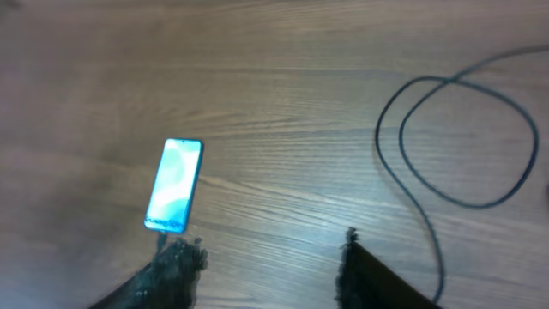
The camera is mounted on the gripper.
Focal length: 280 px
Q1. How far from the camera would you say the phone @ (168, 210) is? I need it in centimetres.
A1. 46.3

